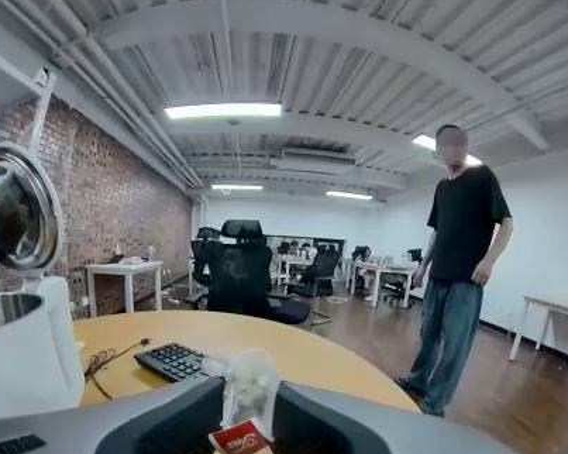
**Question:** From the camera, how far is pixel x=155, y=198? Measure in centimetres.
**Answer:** Roughly 330.1 centimetres from the viewpoint.

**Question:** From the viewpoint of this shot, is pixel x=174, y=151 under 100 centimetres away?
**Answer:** No

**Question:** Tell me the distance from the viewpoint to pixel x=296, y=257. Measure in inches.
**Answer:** Looks like 162.4 inches.

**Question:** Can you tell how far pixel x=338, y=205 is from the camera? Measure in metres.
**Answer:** 5.290 metres, roughly.

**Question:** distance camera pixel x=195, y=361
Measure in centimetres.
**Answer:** Depth: 35.1 centimetres.

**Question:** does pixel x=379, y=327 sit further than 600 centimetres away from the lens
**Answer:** No

